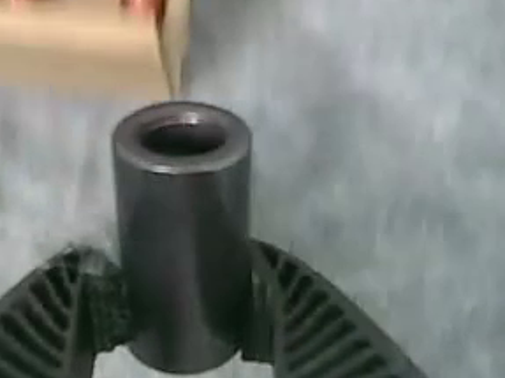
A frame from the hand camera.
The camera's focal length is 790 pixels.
[request] What would you say the width of the sleeve at (180, 236) is?
[reply] 18 millimetres
[request] What is the maximum extent of the sleeve at (180, 236)?
[reply] 41 millimetres
